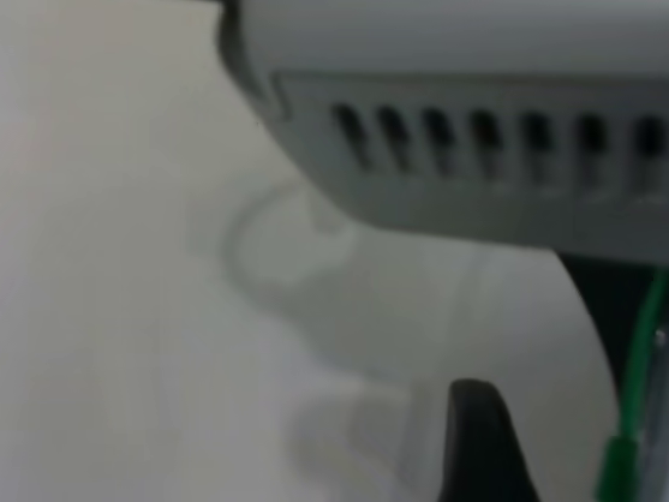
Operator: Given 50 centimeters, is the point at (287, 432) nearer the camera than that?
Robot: Yes.
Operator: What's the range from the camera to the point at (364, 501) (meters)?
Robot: Estimated at 0.246 meters.
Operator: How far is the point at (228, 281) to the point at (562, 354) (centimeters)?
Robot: Just about 12.1 centimeters.
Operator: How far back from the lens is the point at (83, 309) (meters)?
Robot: The depth is 0.272 meters.
